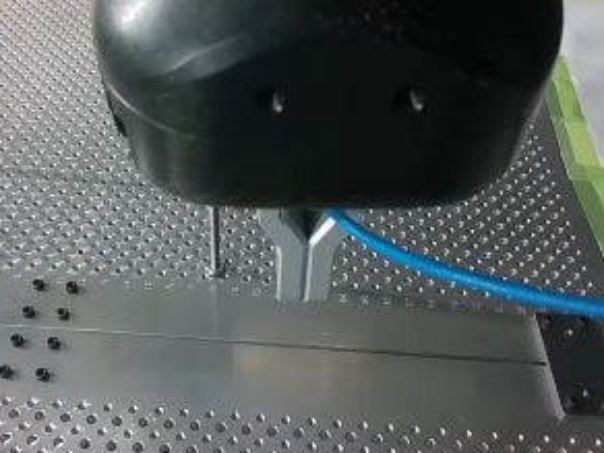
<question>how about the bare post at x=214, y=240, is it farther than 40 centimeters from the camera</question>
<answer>yes</answer>
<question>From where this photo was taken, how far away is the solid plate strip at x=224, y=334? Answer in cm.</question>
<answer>53.7 centimeters</answer>
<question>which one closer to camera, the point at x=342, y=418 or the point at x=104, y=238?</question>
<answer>the point at x=342, y=418</answer>
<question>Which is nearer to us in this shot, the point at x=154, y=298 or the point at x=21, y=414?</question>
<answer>the point at x=21, y=414</answer>
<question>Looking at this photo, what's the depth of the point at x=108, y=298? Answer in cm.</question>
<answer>55.3 centimeters</answer>
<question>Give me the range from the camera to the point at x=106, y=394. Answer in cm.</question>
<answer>48.8 centimeters</answer>
